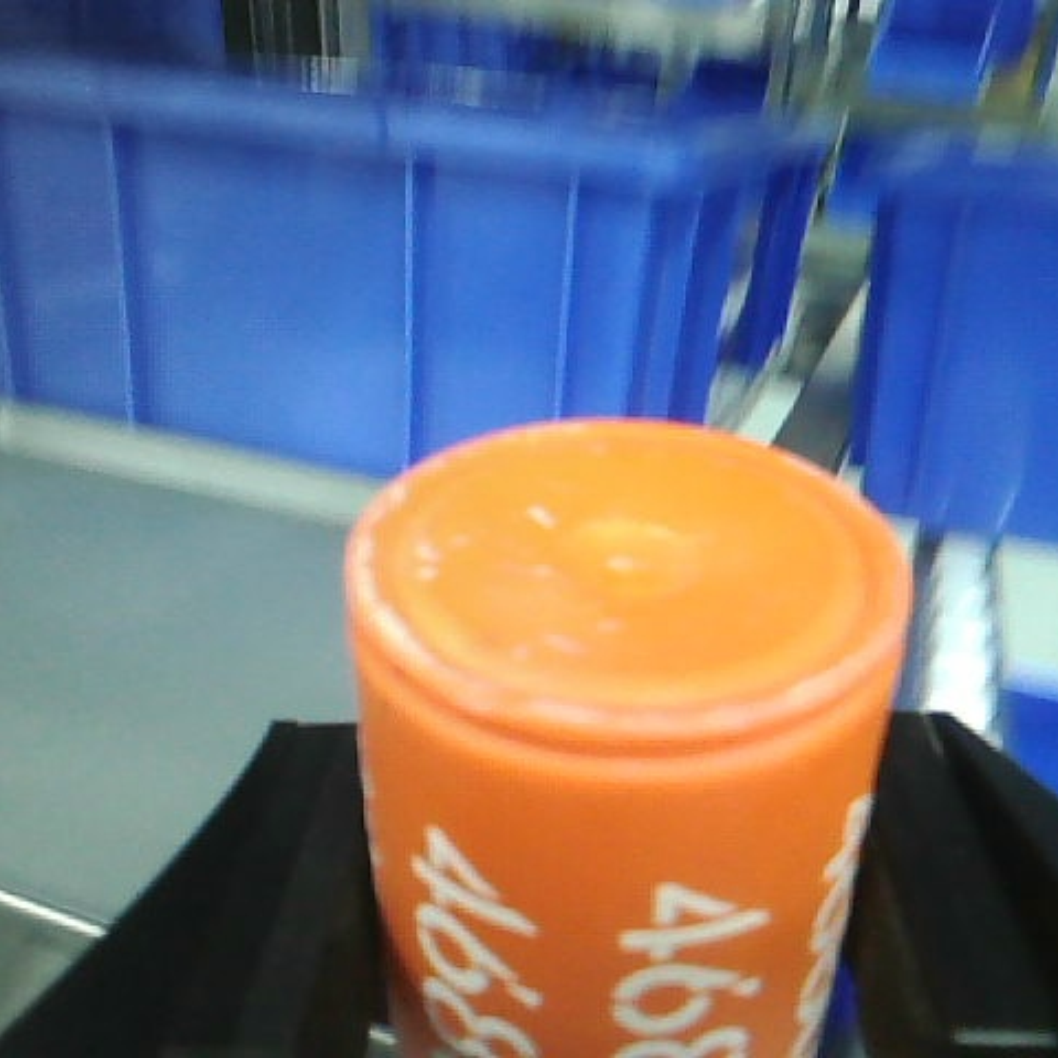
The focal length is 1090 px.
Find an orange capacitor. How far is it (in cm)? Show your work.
Pixel: (624, 576)
Edges: (360, 738), (884, 738)
Span in the image = 884 - 360 = 524 px
Real span: about 4.0 cm
Depth = focal length * real span / span in the image = 1090 * 4.0 / 524 = 8.3 cm
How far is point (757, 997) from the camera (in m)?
0.082
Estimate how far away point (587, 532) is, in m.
0.090
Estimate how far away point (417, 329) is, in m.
0.441
